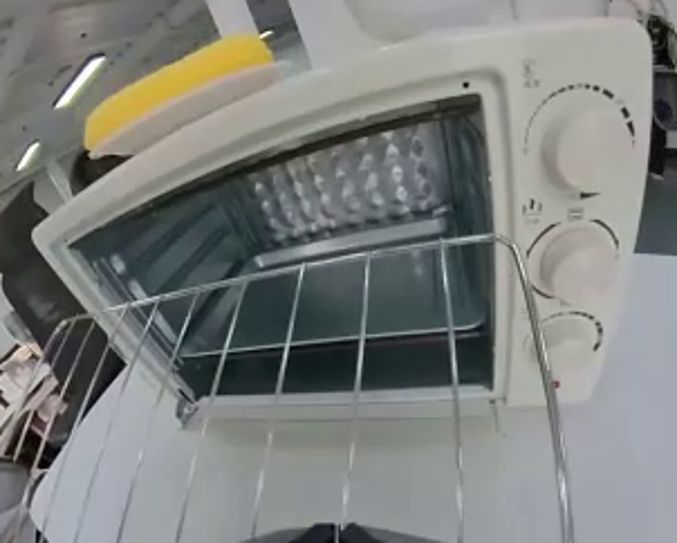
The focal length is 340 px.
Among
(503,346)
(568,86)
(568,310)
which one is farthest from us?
(503,346)

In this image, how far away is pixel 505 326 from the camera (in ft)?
0.68

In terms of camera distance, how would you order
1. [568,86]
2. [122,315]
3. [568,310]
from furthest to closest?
[122,315] > [568,310] > [568,86]

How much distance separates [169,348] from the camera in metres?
0.33

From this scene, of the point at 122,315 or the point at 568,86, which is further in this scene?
the point at 122,315

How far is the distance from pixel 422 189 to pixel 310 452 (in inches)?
12.95

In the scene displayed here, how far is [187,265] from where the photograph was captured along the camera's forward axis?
38.2 centimetres

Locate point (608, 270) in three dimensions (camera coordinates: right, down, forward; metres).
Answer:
(0.149, -0.008, 0.162)

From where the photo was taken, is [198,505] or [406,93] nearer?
[406,93]

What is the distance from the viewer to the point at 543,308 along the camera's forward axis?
18.8 cm

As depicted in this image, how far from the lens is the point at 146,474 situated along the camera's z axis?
0.30m

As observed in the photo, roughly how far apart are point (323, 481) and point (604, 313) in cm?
24.3

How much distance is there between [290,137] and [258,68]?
0.338 feet

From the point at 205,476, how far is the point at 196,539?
64 mm

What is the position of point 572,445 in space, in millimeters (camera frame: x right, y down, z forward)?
(188, 126, 209)

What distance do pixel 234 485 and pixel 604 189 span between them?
0.35 m

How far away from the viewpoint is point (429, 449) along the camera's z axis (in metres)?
0.24

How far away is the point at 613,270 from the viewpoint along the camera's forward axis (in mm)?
163

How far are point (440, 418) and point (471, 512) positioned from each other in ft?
0.27

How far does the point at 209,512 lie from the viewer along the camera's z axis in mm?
237

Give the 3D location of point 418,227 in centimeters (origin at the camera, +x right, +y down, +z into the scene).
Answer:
(9.9, -5.7, 42.7)

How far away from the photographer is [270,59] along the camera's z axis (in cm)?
26.4

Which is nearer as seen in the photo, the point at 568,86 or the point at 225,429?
the point at 568,86
